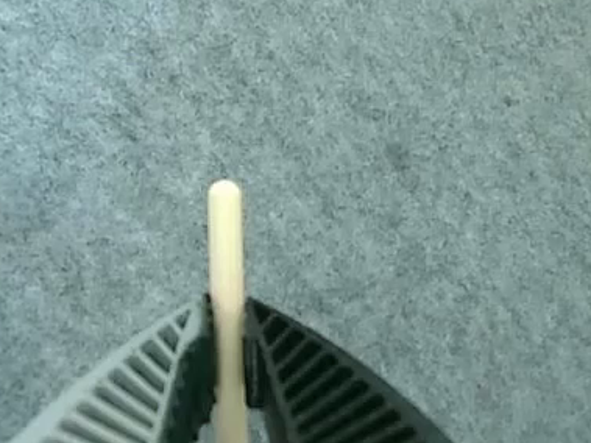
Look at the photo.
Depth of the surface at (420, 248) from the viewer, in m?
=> 0.224
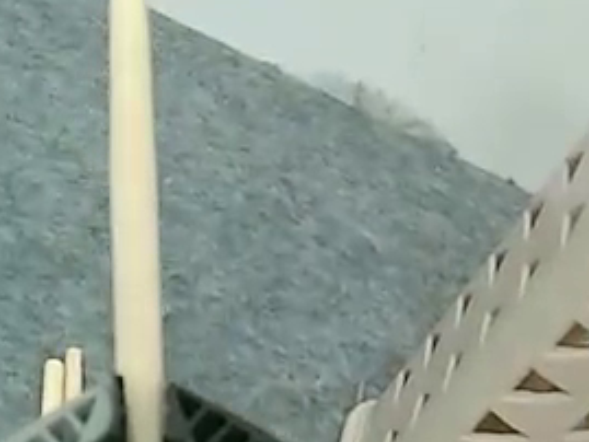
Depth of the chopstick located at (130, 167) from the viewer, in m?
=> 0.157
